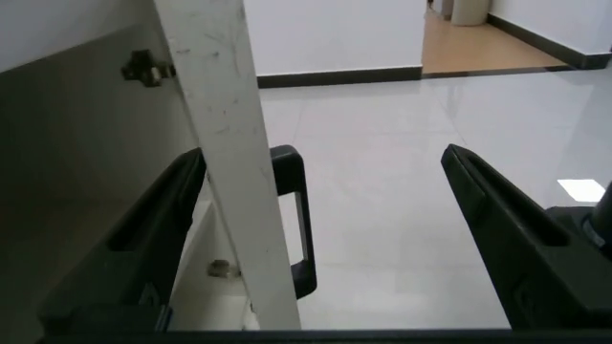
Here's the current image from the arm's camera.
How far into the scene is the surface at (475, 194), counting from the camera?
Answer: 4.0 inches
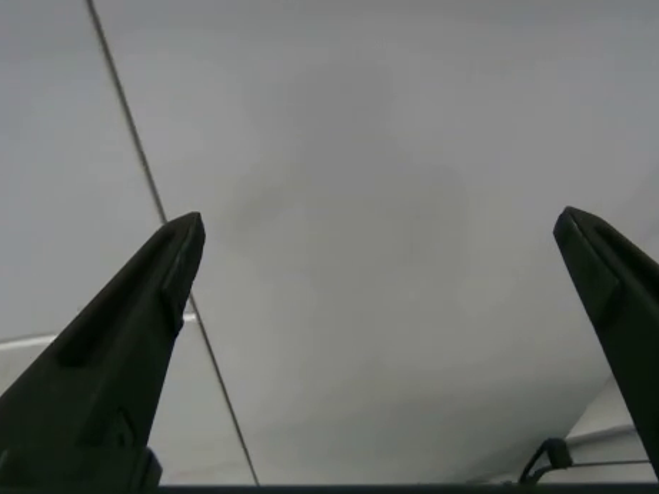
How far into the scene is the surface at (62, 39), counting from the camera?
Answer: 7.0 inches
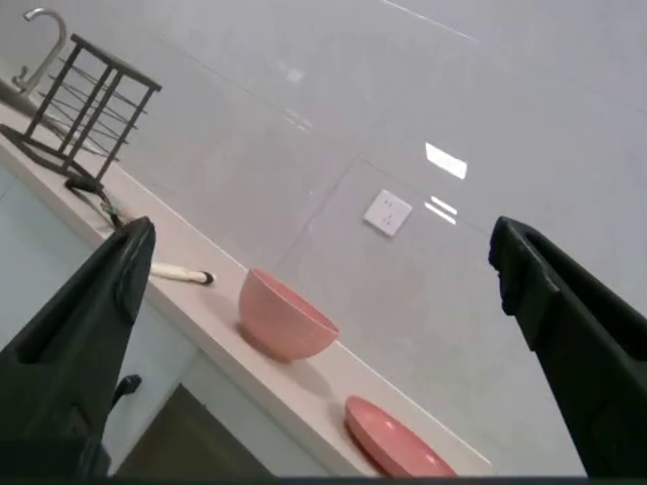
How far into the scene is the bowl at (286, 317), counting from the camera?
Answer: 19.9 inches
